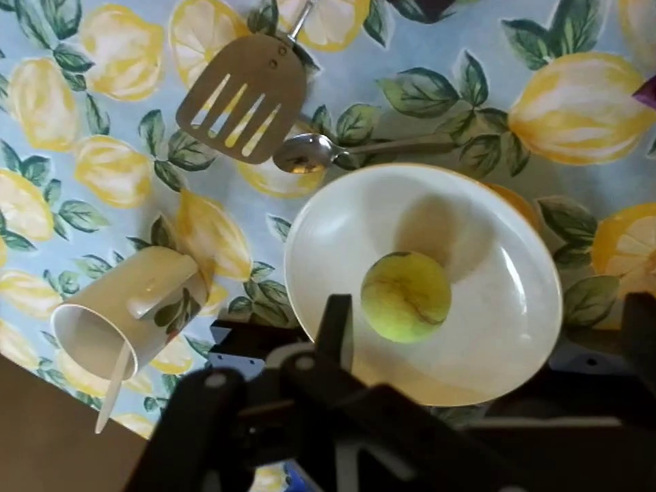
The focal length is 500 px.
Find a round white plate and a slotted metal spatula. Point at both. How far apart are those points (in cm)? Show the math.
Round white plate: pixel (400, 207), depth ≈ 37.1 cm
Slotted metal spatula: pixel (257, 69), depth ≈ 34.3 cm
Offset across the image ≈ 13.5 cm
Depth offset = 37.1 − 34.3 = 2.8 cm
Distance = √(offset across the image² + depth offset²) = √(13.5² + 2.8²) = 13.8 cm
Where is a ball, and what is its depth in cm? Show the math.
Location: (406, 284)
Edge pixels: (406, 251), (406, 342)
Size in the image = 342 − 251 = 91 px
Real size ≈ 6.3 cm
Distance = focal length × real size ÷ size in the image = 500 × 6.3 ÷ 91 = 34.6 cm
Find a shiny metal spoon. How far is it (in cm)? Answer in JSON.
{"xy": [308, 151], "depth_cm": 35.8}
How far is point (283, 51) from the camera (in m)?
0.340
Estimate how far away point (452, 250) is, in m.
0.381
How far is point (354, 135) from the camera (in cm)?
36.3
